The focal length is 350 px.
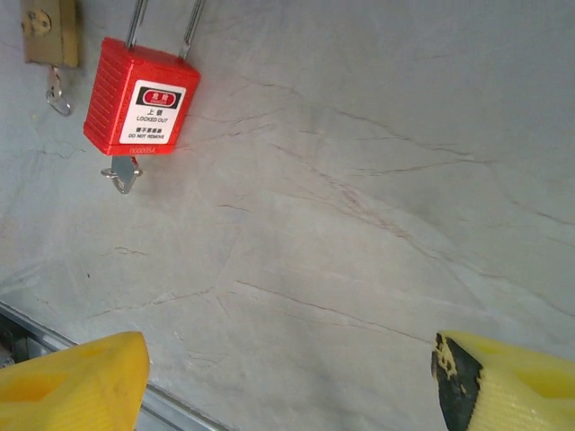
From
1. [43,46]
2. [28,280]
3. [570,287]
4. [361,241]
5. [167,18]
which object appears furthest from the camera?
[28,280]

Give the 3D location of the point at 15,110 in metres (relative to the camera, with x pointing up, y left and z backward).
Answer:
(0.080, 0.202, -0.264)

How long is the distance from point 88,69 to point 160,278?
0.133 m

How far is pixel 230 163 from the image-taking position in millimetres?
167

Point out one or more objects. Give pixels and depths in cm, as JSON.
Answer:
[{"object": "red padlock", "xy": [139, 97], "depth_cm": 14.9}]

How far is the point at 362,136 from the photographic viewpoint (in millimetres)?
133

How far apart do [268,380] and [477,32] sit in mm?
171

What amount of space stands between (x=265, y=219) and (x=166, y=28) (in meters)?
0.107

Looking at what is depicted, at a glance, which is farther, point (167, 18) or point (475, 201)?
point (167, 18)

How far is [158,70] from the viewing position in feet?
0.483

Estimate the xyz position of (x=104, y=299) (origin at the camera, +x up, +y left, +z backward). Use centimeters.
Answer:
(-5.8, 12.5, -24.6)

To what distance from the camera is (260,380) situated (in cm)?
18.2

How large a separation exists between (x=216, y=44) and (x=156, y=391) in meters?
0.215

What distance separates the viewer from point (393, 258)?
5.31 inches

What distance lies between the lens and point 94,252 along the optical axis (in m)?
0.242

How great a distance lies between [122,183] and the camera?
18.5 centimetres

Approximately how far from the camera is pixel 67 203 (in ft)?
0.816

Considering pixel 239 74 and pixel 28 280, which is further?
pixel 28 280
